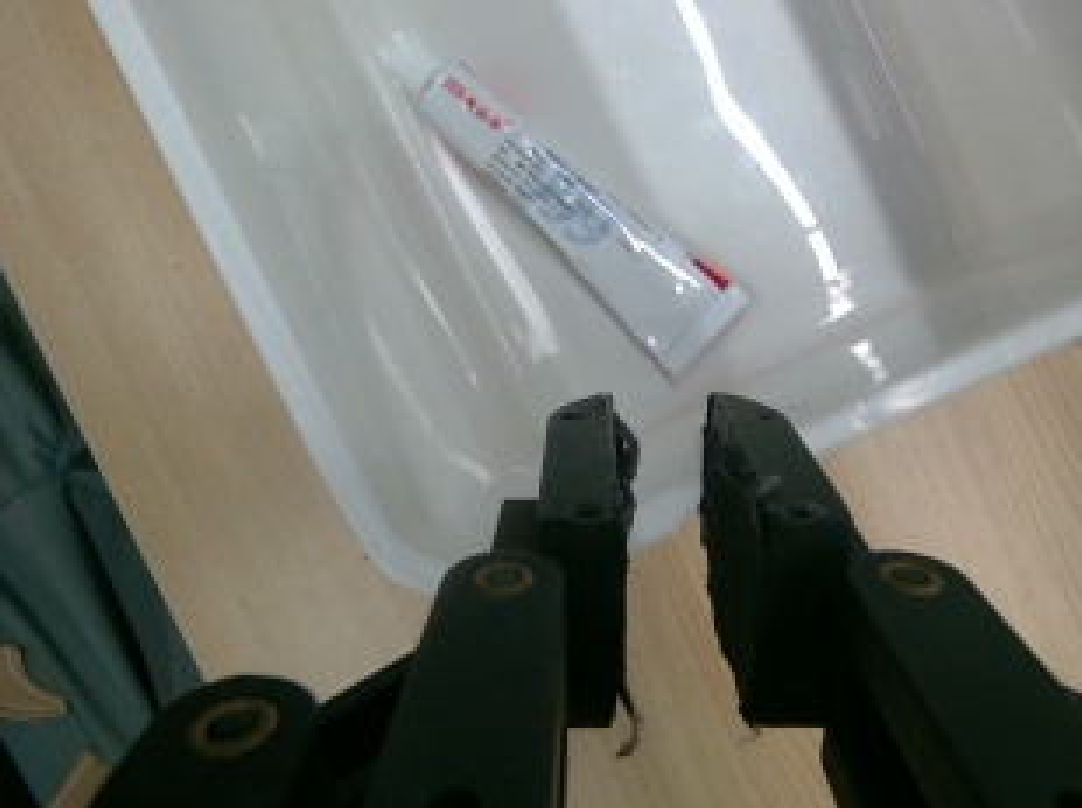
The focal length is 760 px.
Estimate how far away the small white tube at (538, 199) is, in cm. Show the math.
Physical span ~ 12.6 cm
Edge pixels: (417, 103), (713, 338)
Apparent span = sqrt((713 - 417)**2 + (338 - 103)**2) = 378 px
Distance = focal length * physical span / apparent span = 760 * 12.6 / 378 = 25.3 cm
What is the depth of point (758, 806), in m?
0.267
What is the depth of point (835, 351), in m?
0.247
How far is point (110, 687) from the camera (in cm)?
35.5
